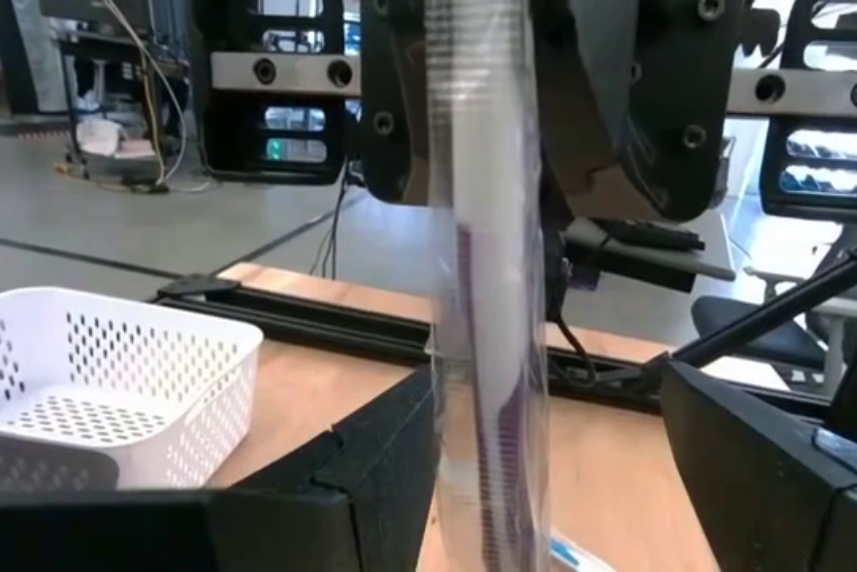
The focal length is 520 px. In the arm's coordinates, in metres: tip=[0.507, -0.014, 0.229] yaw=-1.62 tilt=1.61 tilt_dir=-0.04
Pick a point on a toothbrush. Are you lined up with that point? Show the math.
Toothbrush: pixel (491, 318)
Spot straight below the gripper: (550, 380)
Offset right in the image ≈ -0.016 m
Offset up in the image ≈ -0.042 m, after correcting for the viewing angle (in raw pixels, the point is above the landing spot)
Image right, in the arm's axes = (cos(yaw), sin(yaw)) = (cos(-1.62), sin(-1.62)) = (-0.049, -0.999)
Image up, in the arm's axes = (-sin(yaw), cos(yaw)) = (0.999, -0.049)
Move = offset right × image right + offset up × image up = -0.016 × (-0.049, -0.999) + (-0.042) × (0.999, -0.049) = (-0.041, 0.018) m
New position = tip + move = (0.507, -0.014) + (-0.041, 0.018) = (0.466, 0.004) m
Length of the move = √((-0.041)² + 0.018²) = 0.045 m
Lined up (within 0.02 m)? 0.045 ≥ 0.02, so no
